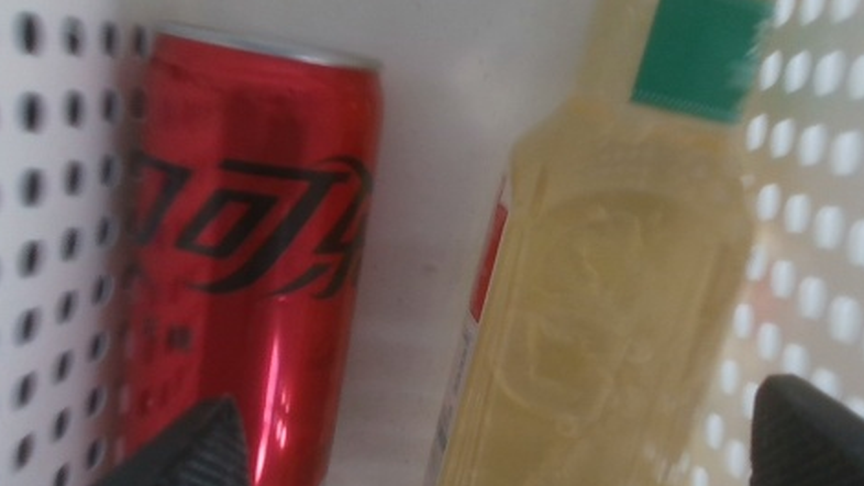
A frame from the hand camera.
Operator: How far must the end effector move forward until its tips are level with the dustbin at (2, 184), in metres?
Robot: 0.067m
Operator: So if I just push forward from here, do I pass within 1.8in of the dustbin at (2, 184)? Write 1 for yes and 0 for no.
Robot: 0
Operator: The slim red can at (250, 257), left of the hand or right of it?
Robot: left
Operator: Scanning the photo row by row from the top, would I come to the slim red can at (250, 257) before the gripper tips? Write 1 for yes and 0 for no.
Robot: 1
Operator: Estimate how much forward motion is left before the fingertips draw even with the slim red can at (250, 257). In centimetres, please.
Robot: 8.2cm
